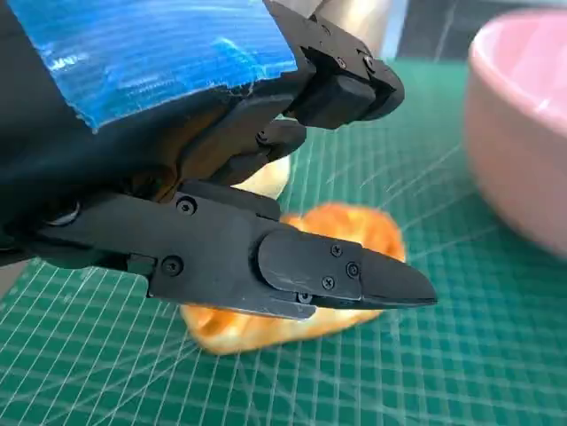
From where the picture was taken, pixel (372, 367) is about 16.3cm away.
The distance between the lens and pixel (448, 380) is 15.9cm.
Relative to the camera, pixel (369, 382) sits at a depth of 15.9cm.
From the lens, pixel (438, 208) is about 23.2cm away.
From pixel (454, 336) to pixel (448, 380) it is 2.3cm.
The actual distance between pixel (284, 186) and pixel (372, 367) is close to 13.0cm.
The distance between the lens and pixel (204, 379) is 15.9cm.
